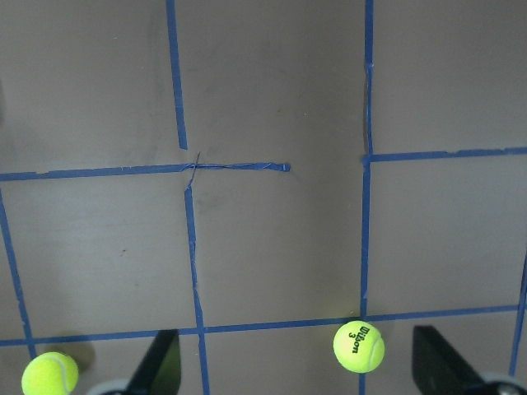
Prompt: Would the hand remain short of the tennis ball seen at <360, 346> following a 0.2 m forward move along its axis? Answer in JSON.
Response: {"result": true}

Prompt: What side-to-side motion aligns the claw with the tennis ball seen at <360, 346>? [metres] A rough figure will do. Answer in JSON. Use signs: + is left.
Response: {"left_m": -0.11}

